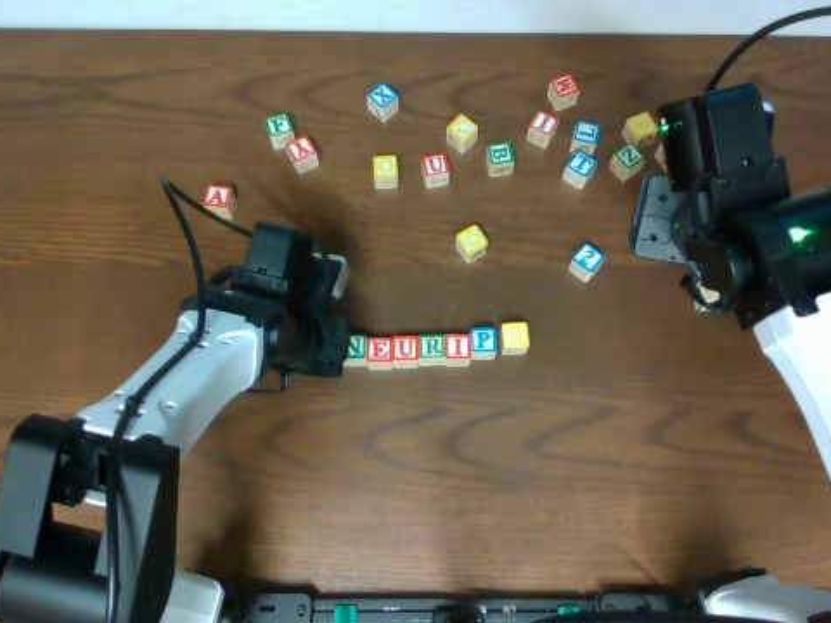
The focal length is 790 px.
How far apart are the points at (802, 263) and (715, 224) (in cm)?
6.0
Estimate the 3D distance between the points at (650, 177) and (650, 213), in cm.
3.4
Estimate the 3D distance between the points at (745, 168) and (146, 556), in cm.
42.1
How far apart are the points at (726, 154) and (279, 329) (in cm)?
35.9
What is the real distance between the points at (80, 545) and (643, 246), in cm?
45.2
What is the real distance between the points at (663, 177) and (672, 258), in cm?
6.4
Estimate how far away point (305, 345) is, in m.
0.765
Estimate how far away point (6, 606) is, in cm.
44.0
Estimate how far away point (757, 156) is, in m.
0.489
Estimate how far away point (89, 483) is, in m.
0.476
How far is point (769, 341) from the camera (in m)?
0.458
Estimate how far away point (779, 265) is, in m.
0.433
